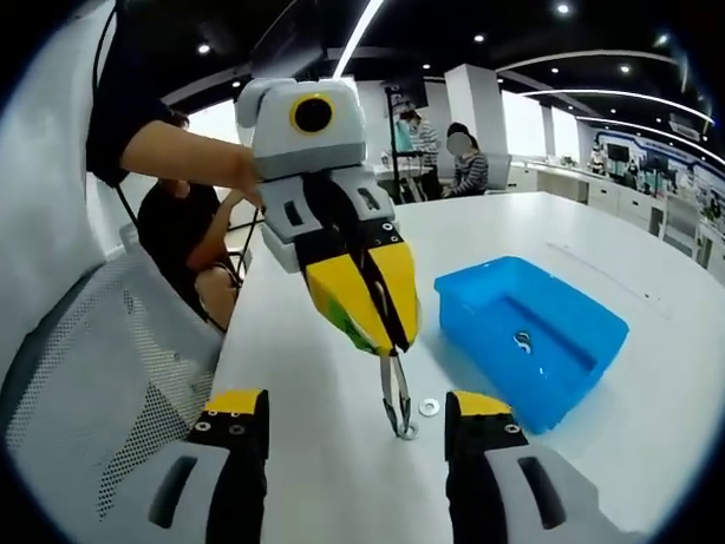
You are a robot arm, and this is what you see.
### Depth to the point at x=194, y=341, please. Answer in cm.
23

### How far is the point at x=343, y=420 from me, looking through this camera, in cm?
16

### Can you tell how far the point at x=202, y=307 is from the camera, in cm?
73

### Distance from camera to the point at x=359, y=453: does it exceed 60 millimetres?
yes

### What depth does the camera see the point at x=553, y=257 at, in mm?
339

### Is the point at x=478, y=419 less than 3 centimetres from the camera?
no

